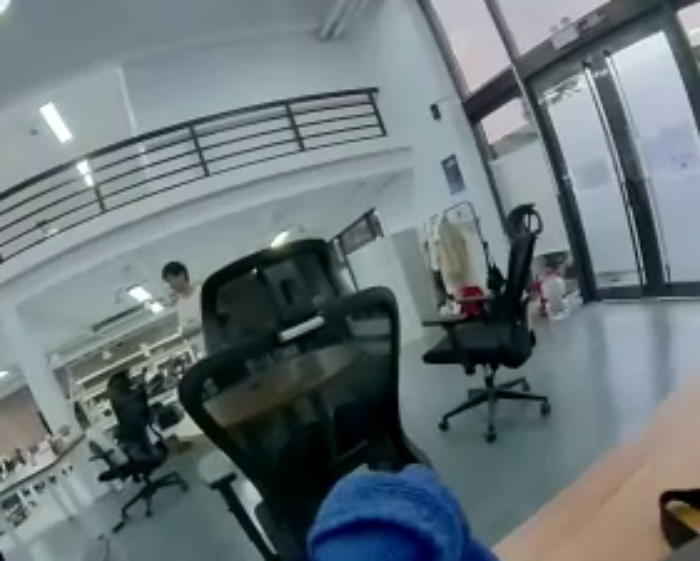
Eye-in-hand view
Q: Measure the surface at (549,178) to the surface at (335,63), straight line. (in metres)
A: 3.58 m
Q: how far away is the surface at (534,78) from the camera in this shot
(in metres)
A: 3.87 m
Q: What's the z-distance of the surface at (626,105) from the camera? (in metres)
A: 3.06 m
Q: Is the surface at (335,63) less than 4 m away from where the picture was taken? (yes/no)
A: No
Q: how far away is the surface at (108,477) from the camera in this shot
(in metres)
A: 2.66 m
